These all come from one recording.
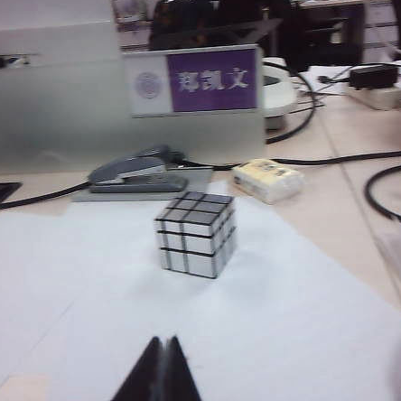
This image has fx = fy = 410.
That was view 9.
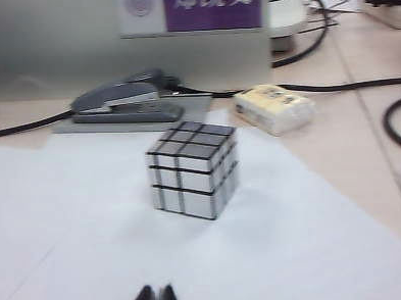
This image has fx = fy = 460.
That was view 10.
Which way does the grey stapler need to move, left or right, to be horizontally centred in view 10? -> right
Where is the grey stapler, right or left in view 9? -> left
